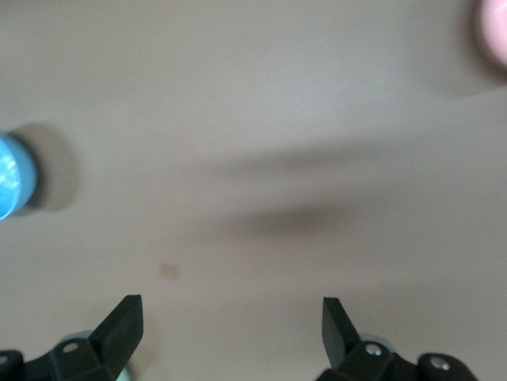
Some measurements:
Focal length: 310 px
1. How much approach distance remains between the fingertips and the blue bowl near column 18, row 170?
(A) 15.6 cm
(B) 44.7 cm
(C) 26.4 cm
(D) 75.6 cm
(C)
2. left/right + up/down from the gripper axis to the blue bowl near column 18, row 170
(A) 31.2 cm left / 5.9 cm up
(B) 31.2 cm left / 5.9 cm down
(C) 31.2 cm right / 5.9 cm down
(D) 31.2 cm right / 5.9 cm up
(A)
